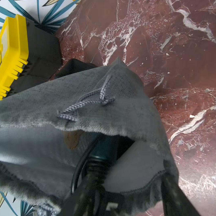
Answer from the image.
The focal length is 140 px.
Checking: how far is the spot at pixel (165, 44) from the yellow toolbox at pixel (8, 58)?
approximately 51.8 centimeters
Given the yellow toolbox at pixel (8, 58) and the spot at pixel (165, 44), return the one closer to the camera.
the spot at pixel (165, 44)
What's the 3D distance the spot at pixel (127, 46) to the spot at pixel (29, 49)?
approximately 35.6 centimeters
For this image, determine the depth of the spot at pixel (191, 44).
approximately 25.3 centimeters
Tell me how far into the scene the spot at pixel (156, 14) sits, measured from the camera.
approximately 30.9 centimeters
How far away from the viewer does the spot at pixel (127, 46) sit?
approximately 36.9 centimeters
